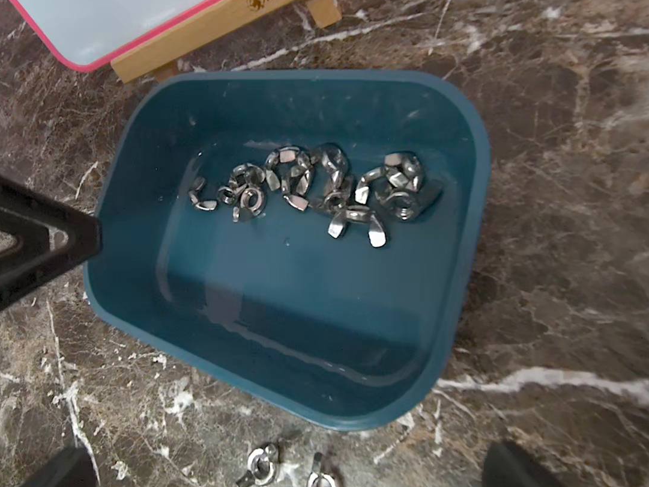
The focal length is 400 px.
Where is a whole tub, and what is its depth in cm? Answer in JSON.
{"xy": [311, 318], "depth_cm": 26.0}
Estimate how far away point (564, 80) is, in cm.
23.0
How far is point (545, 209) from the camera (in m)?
0.218
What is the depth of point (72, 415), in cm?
34.3
